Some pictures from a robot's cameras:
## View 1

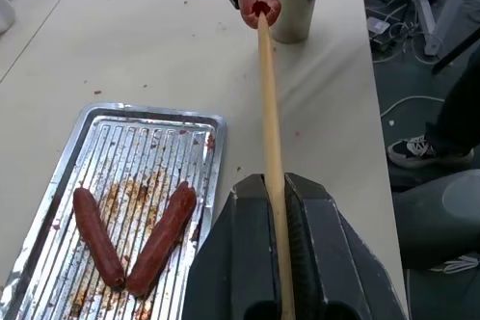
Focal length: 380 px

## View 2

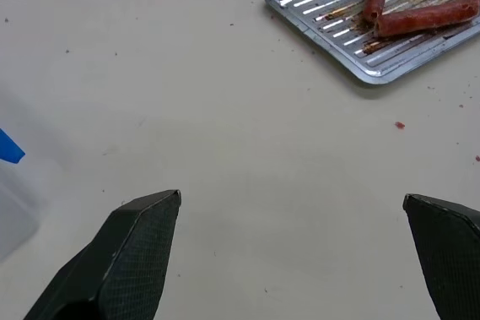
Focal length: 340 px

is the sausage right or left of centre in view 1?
left

